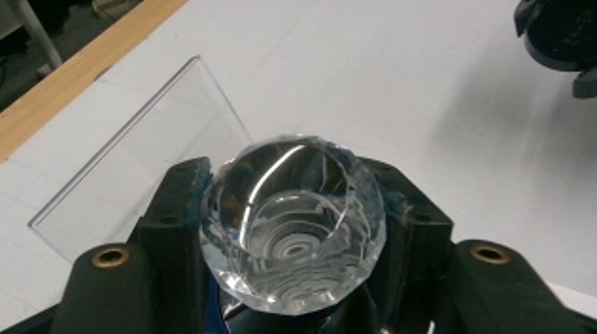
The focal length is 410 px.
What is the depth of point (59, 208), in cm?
19.2
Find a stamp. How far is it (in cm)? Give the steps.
Location: (291, 223)
Opposite edges: (293, 138), (293, 316)
Size in pixels = 316 - 138 = 178 px
True size ≈ 4.3 cm
Depth = focal length * true size / size in pixels = 410 * 4.3 / 178 = 9.9 cm
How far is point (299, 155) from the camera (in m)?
0.101
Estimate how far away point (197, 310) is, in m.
0.087
